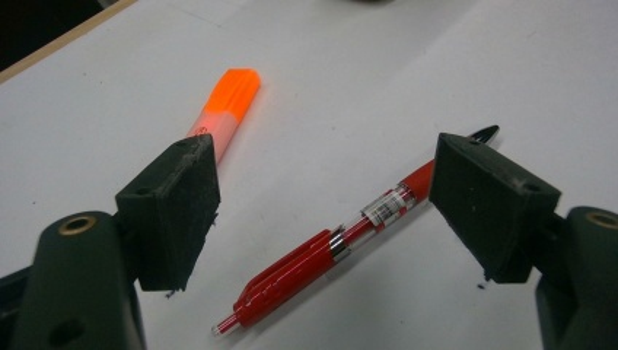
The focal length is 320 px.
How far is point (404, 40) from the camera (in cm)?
20.6
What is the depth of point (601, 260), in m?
0.06
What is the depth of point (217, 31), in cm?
27.0
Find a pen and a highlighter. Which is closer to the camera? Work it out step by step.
Pen: at (321, 258), depth ≈ 12.7 cm
Highlighter: at (225, 110), depth ≈ 18.7 cm
Comparison: 12.7 < 18.7
Closer: pen
